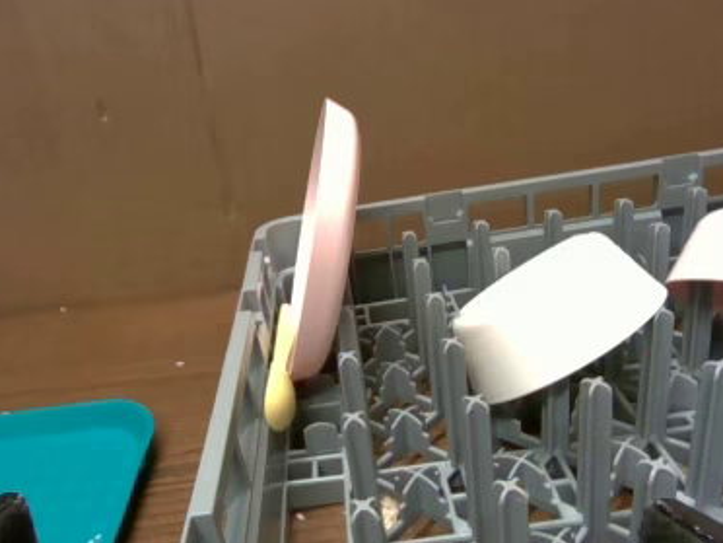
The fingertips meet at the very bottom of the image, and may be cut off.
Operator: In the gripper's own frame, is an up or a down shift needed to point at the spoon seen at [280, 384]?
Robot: Down
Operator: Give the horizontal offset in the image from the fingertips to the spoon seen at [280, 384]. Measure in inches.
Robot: Left 1.2 in
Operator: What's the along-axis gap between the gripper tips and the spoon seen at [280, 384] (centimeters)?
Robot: 22.6 cm
